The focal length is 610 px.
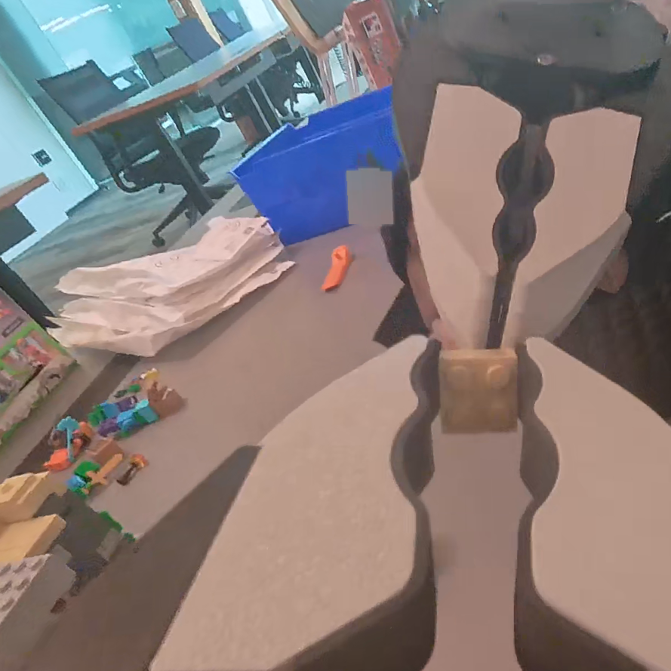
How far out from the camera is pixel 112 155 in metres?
3.875

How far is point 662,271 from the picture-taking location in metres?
0.339

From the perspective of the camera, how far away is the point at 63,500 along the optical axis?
0.318 metres

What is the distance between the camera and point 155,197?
216.99 inches

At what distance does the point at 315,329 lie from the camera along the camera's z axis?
0.543 meters

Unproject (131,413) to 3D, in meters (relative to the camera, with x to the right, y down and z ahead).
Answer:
(-0.151, 0.067, 0.536)

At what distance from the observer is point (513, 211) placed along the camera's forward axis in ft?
0.586

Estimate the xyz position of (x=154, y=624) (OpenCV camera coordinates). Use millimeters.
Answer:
(-19, 32, 71)

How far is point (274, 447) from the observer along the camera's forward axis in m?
0.097

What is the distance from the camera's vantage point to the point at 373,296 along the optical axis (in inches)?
21.51

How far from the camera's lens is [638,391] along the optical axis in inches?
10.82
